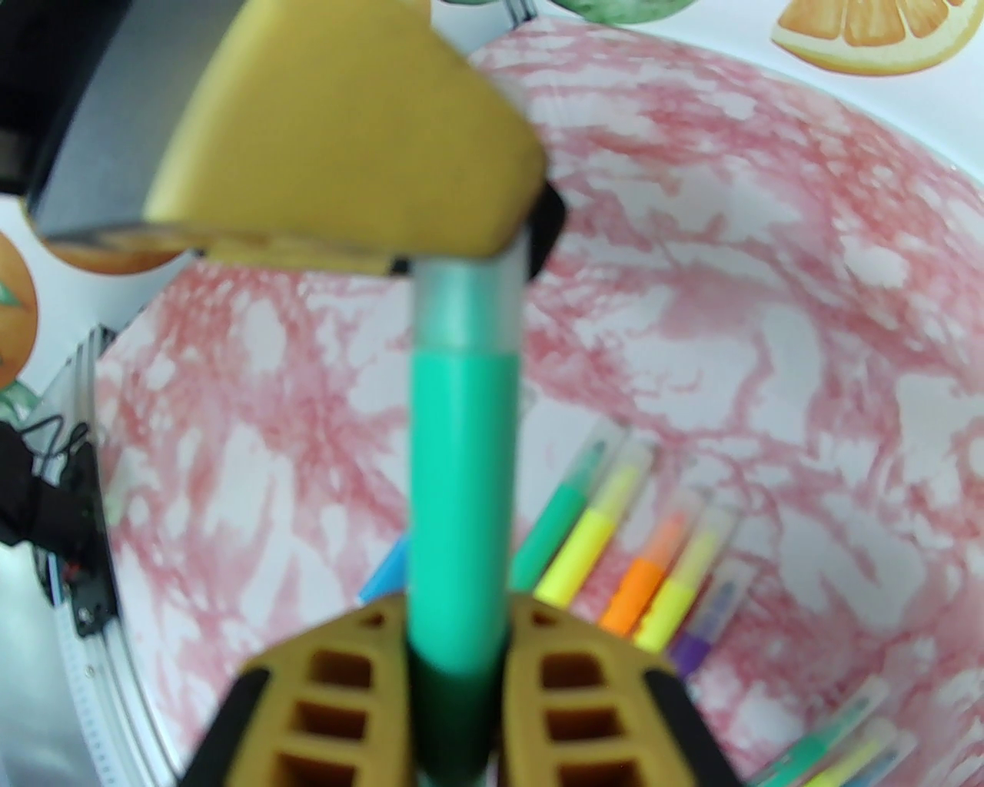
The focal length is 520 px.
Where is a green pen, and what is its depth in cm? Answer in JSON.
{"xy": [466, 304], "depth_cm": 5.9}
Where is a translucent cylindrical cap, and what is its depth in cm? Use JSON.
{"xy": [623, 482], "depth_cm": 21.3}
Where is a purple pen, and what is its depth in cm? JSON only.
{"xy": [726, 594], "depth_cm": 17.3}
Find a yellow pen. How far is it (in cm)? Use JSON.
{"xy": [606, 509], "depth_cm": 20.7}
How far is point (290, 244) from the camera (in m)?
0.051
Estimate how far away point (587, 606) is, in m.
0.197
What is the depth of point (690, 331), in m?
0.246
